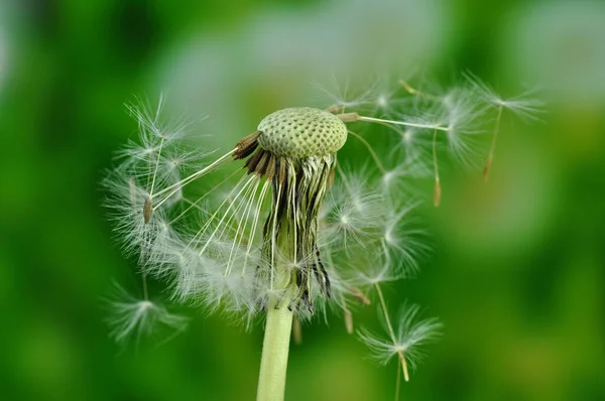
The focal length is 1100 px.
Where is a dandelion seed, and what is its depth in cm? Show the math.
Location: (401, 337)
Edges: (368, 347), (442, 325)
Apparent span = √((442 − 368)² + (347 − 325)²) = 77 px
True span ≈ 1.0 cm
Distance from the camera = focal length × true span / apparent span = 1100 × 1.0 / 77 = 14.3 cm
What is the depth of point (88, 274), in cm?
17.1
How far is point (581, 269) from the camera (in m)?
0.17
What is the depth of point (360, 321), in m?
0.17
